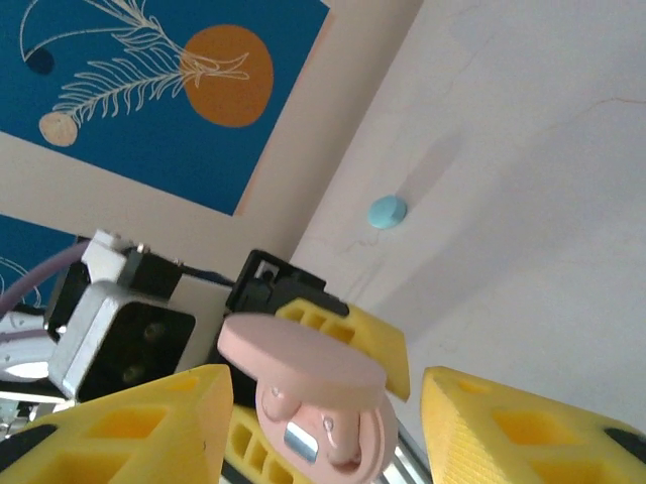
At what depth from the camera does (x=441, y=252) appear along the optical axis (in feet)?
1.622

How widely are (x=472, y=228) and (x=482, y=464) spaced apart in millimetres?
440

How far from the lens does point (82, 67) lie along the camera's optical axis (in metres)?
0.577

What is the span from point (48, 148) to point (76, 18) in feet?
0.631

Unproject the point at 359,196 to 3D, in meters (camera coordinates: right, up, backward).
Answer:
(0.068, 0.075, -0.670)

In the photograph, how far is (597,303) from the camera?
1.119ft

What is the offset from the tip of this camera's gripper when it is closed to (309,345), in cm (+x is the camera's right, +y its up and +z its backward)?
(-0.5, 0.1, -2.9)

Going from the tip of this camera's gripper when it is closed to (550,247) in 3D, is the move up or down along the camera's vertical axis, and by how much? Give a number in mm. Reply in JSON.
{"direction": "up", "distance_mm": 27}

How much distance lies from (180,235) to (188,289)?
58.3 centimetres

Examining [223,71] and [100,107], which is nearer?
[100,107]

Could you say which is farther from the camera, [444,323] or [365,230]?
[365,230]

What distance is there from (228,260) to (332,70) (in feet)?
1.369

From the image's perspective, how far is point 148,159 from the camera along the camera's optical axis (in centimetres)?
66.2

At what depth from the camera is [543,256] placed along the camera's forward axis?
39.1 cm

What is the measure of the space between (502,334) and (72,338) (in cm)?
38.2

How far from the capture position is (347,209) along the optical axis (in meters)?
0.686

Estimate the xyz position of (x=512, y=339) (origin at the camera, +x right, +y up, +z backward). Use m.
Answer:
(0.191, -0.098, -0.391)

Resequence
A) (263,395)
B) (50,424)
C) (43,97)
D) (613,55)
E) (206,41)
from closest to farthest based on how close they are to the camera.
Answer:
(50,424) < (263,395) < (613,55) < (43,97) < (206,41)

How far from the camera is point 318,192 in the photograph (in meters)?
0.816

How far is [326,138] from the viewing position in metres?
0.779

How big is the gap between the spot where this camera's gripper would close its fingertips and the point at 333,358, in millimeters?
24

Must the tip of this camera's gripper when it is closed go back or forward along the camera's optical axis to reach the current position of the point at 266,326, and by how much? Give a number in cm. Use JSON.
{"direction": "forward", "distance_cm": 3.9}

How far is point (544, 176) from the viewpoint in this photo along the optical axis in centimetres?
41.5

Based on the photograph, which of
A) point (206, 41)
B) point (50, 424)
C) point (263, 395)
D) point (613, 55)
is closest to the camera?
point (50, 424)

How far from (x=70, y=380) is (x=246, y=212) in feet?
2.108

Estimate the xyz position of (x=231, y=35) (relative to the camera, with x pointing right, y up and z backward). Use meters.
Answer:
(-0.144, 0.335, -0.643)

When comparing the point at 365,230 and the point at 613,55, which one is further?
the point at 365,230
